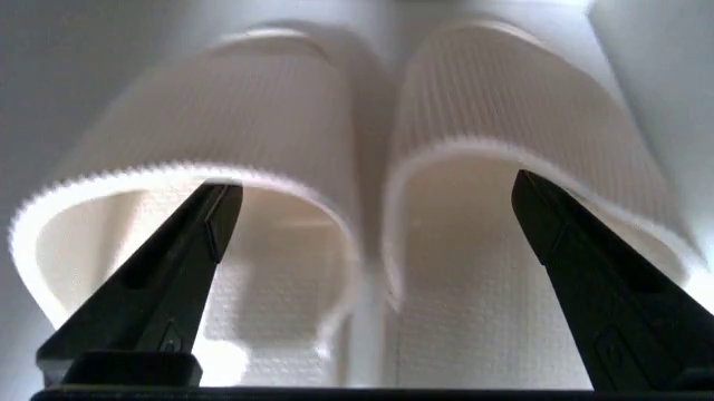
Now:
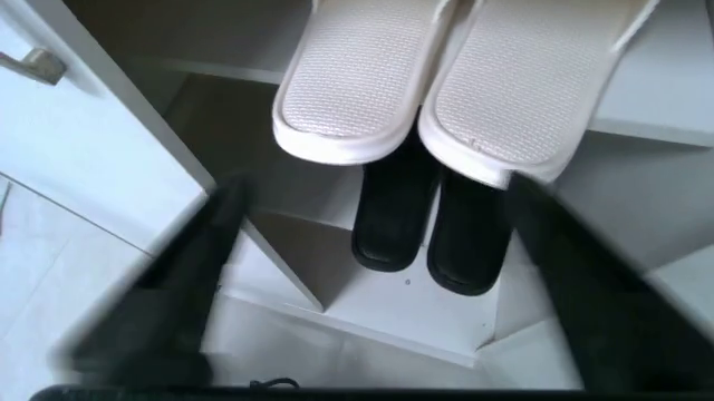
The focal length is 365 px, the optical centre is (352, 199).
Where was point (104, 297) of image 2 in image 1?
out of view
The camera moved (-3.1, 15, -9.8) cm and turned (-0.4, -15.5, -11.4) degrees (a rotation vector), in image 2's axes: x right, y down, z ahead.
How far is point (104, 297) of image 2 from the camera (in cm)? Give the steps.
In image 1: out of view, so can't triangulate
Estimated depth ≈ 81.6 cm
